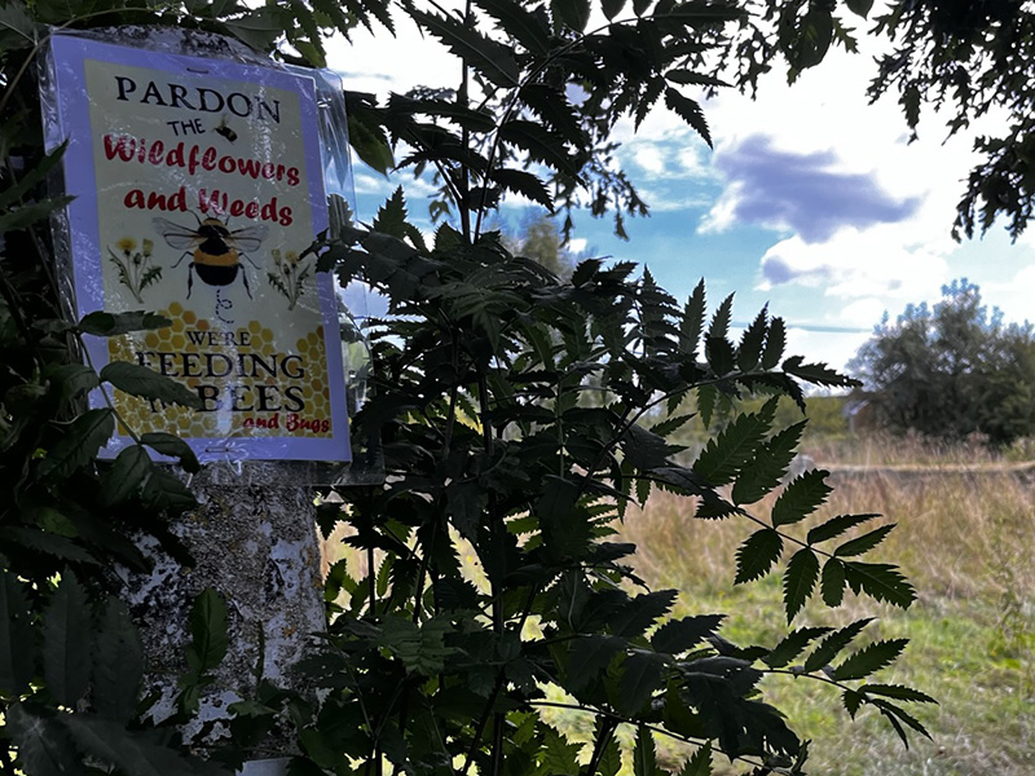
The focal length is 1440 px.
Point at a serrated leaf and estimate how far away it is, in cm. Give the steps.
Location: (67, 642)
Edge pixels: (65, 705), (69, 571)
Size in pixels = √((69 − 65)² + (705 − 571)²) = 134 px
Real size ≈ 7.6 cm
Distance = focal length × real size ÷ size in pixels = 1440 × 7.6 ÷ 134 = 81.7 cm
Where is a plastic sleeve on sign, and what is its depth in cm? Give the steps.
Location: (211, 241)
Edge pixels: (130, 27), (308, 481)
Size in pixels = √((308 − 130)² + (481 − 27)²) = 488 px
Real size ≈ 36.9 cm
Distance = focal length × real size ÷ size in pixels = 1440 × 36.9 ÷ 488 = 108.9 cm
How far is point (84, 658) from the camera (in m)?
0.818
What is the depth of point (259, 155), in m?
1.113
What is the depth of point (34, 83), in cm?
108.9
